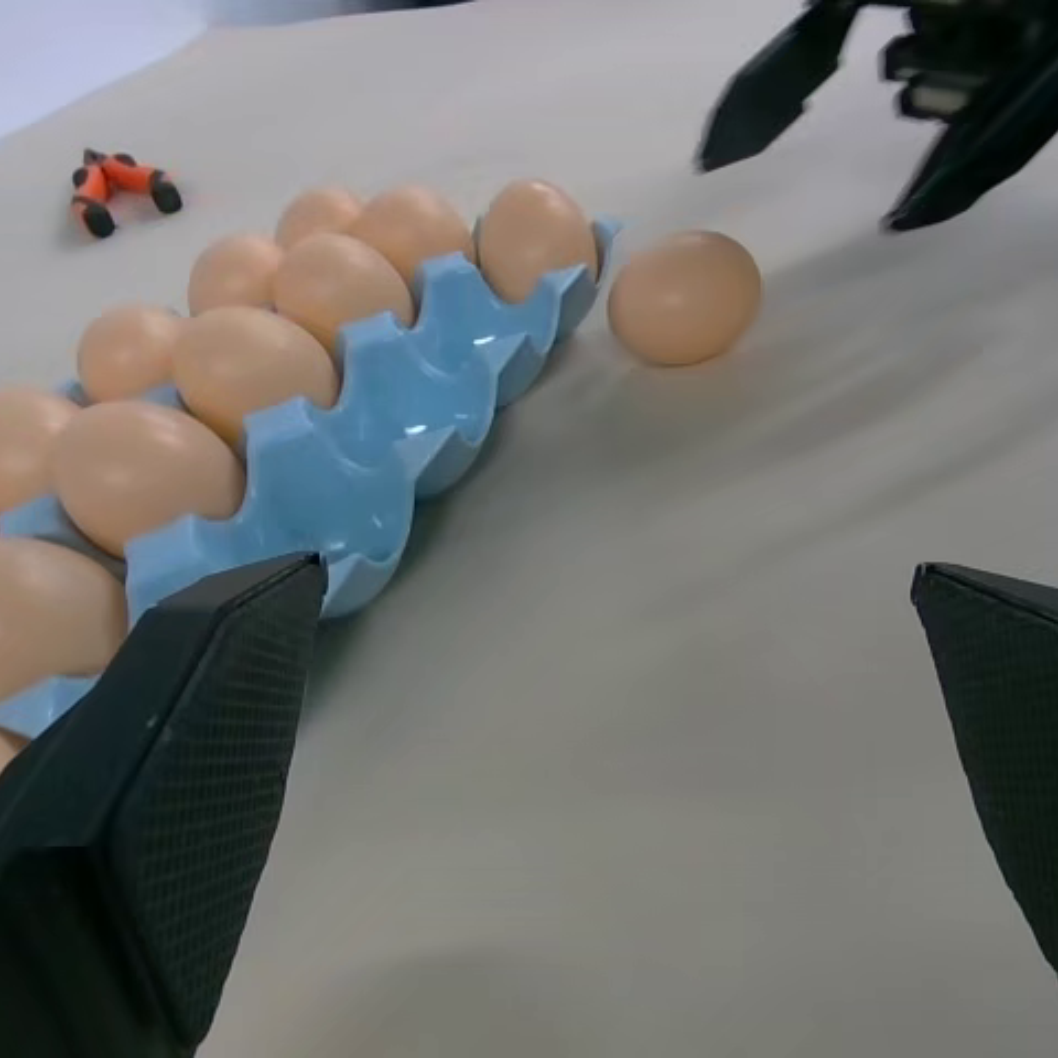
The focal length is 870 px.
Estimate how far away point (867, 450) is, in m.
0.25
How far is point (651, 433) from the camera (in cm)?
27.8
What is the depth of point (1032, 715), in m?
0.08
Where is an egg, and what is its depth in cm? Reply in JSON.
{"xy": [684, 298], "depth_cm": 28.5}
